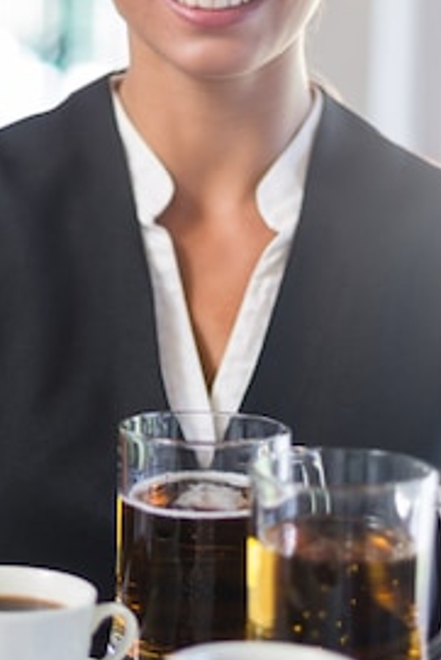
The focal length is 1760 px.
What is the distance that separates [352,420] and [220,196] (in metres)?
0.22

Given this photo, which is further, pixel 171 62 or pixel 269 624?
pixel 171 62

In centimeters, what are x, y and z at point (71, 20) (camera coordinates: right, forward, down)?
(-59, 698, -123)

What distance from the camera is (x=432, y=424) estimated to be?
1.26 m

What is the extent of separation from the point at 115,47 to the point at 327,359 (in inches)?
223

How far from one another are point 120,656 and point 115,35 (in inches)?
238

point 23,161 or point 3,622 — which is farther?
point 23,161

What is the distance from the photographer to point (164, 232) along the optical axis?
1.32 m

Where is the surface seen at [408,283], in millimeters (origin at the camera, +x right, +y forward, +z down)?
(136, 1285, -34)

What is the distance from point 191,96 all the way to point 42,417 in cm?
27

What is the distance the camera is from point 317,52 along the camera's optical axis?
4676 mm

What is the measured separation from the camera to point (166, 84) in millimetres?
1314

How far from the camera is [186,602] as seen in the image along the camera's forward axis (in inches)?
39.2

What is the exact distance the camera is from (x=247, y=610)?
991 millimetres

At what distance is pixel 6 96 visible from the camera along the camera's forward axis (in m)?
7.30

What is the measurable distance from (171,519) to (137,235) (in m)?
0.36

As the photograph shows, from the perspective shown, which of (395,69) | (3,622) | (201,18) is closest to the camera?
(3,622)

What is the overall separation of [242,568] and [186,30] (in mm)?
414

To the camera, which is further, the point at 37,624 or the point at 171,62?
the point at 171,62

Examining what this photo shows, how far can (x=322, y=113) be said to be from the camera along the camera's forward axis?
1388mm

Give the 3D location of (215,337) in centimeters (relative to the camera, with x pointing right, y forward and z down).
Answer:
(0, 130, 1)

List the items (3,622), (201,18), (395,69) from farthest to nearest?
1. (395,69)
2. (201,18)
3. (3,622)

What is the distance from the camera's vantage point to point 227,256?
4.38ft
